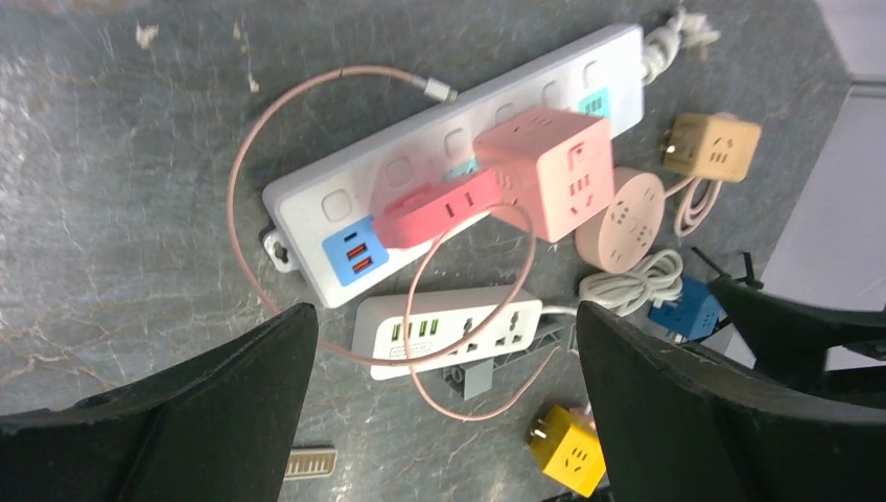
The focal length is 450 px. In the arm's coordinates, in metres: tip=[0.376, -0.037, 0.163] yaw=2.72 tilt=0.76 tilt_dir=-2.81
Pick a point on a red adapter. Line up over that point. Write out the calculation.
Red adapter: at (441, 204)
Where the gripper would land: (315, 216)
Error right in the image ≈ 0.045 m
Error up in the image ≈ 0.012 m
Image right, in the arm's axes = (cos(yaw), sin(yaw)) = (cos(2.72), sin(2.72)) = (-0.912, 0.409)
Image up, in the arm's axes = (-sin(yaw), cos(yaw)) = (-0.409, -0.912)
Move = error right × image right + error up × image up = 0.045 × (-0.912, 0.409) + 0.012 × (-0.409, -0.912) = (-0.046, 0.007) m
Target = tip + move = (0.376, -0.037) + (-0.046, 0.007) = (0.330, -0.030) m
Distance to move = √((-0.046)² + 0.007²) = 0.047 m
Lined up to begin with (within 0.02 m)? 0.047 ≥ 0.02, so no
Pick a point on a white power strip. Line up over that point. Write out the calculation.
White power strip: at (447, 311)
Where the gripper would land: (315, 216)
Error right in the image ≈ 0.087 m
Error up in the image ≈ -0.089 m
Image right, in the arm's axes = (cos(yaw), sin(yaw)) = (cos(2.72), sin(2.72)) = (-0.912, 0.409)
Image up, in the arm's axes = (-sin(yaw), cos(yaw)) = (-0.409, -0.912)
Move = error right × image right + error up × image up = 0.087 × (-0.912, 0.409) + (-0.089) × (-0.409, -0.912) = (-0.043, 0.117) m
Target = tip + move = (0.376, -0.037) + (-0.043, 0.117) = (0.333, 0.080) m
Distance to move = √((-0.043)² + 0.117²) = 0.125 m
Lined up to begin with (within 0.02 m)? 0.125 ≥ 0.02, so no
